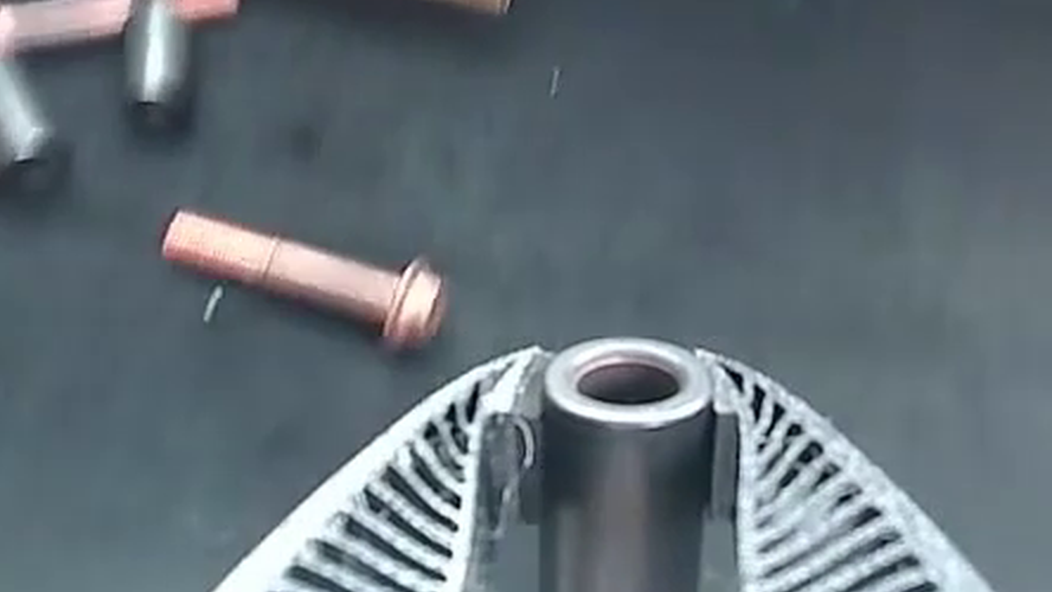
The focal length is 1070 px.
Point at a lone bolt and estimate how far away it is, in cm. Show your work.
Location: (306, 275)
Edges: (162, 250), (444, 312)
Apparent size = √((444 - 162)² + (312 - 250)²) = 289 px
True size ≈ 8.0 cm
Distance = focal length × true size / apparent size = 1070 × 8.0 / 289 = 29.6 cm
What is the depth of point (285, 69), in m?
0.354
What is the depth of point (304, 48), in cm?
36.0
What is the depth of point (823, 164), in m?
0.355
